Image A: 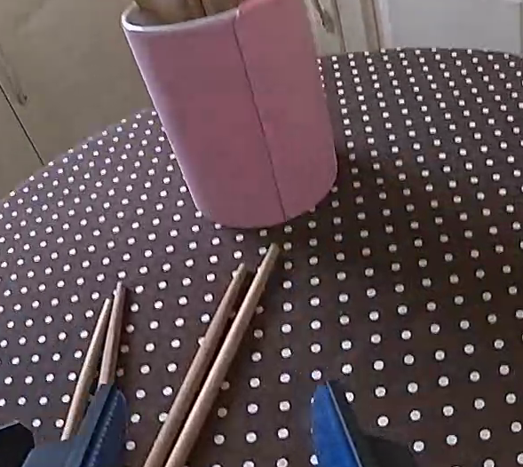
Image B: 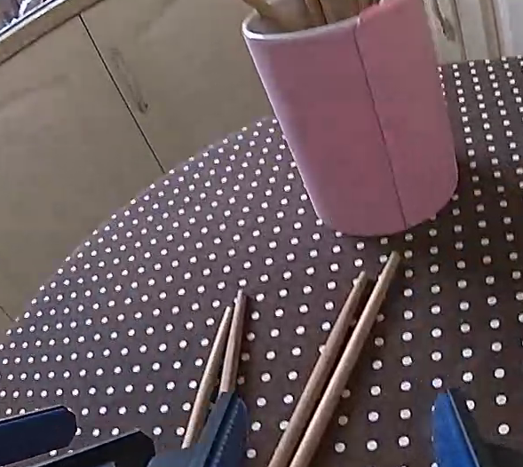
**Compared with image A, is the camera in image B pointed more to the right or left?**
Left.

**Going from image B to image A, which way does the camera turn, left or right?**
Right.

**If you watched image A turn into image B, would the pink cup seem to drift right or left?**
Right.

